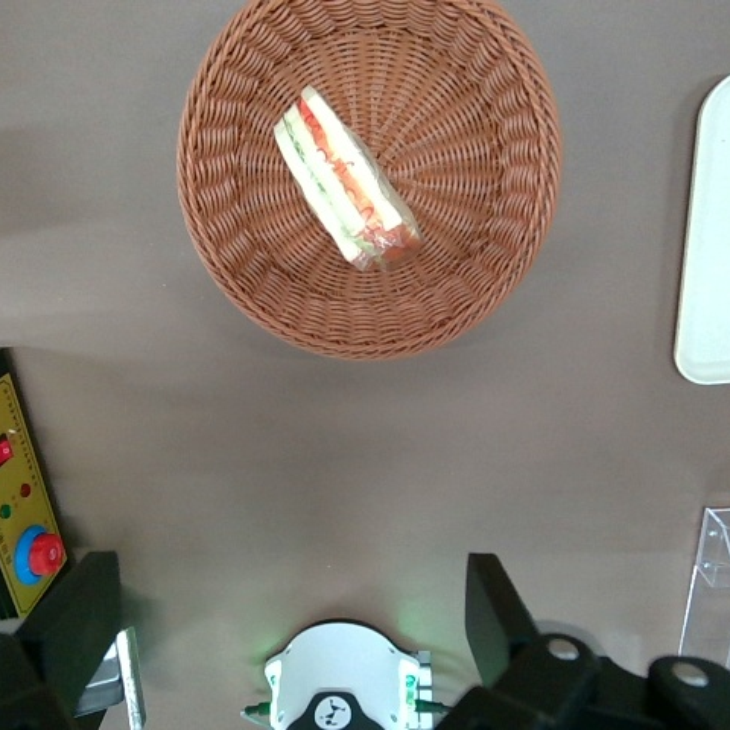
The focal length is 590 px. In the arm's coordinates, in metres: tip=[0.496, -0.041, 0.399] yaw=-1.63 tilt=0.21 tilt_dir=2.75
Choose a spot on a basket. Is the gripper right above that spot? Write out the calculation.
Basket: pixel (460, 291)
Where the gripper would land: (355, 275)
Offset right in the picture ≈ 0.090 m
Offset up in the picture ≈ -0.009 m
Picture right, in the arm's axes = (cos(yaw), sin(yaw)) = (cos(-1.63), sin(-1.63)) = (-0.059, -0.998)
Picture up, in the arm's axes = (-sin(yaw), cos(yaw)) = (0.998, -0.059)
Move = offset right · picture right + offset up · picture up = 0.090 · (-0.059, -0.998) + (-0.009) · (0.998, -0.059) = (-0.014, -0.089) m
Target = tip + move = (0.496, -0.041) + (-0.014, -0.089) = (0.482, -0.130) m
Distance to move = √((-0.014)² + (-0.089)²) = 0.090 m
Lined up (within 0.02 m)? 0.090 ≥ 0.02, so no
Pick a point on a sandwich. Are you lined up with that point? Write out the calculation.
Sandwich: pixel (345, 181)
Where the gripper would land: (355, 275)
Offset right in the picture ≈ -0.002 m
Offset up in the picture ≈ 0.084 m
Picture right, in the arm's axes = (cos(yaw), sin(yaw)) = (cos(-1.63), sin(-1.63)) = (-0.059, -0.998)
Picture up, in the arm's axes = (-sin(yaw), cos(yaw)) = (0.998, -0.059)
Move = offset right · picture right + offset up · picture up = -0.002 · (-0.059, -0.998) + 0.084 · (0.998, -0.059) = (0.084, -0.003) m
Target = tip + move = (0.496, -0.041) + (0.084, -0.003) = (0.580, -0.044) m
Distance to move = √(0.084² + (-0.003)²) = 0.084 m
Lined up (within 0.02 m)? 0.084 ≥ 0.02, so no
